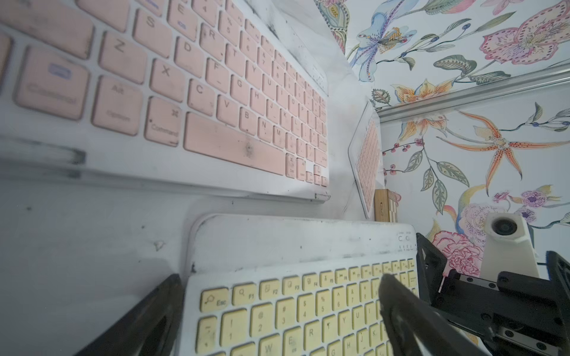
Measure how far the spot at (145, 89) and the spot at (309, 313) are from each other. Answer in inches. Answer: approx. 6.0 in
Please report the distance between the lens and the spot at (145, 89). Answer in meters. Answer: approx. 0.081 m
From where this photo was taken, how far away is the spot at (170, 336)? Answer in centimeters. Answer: approx. 8.5 cm
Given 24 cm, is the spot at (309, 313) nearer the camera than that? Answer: yes
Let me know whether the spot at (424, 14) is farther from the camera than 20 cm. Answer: yes
